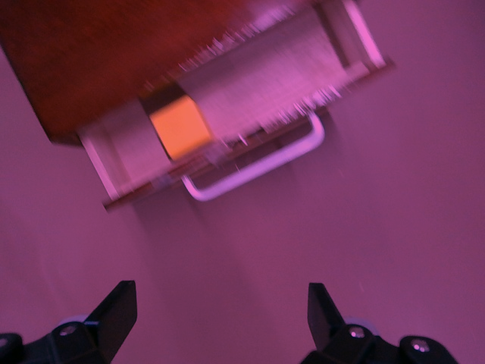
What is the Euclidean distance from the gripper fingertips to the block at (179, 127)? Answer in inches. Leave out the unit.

8.1

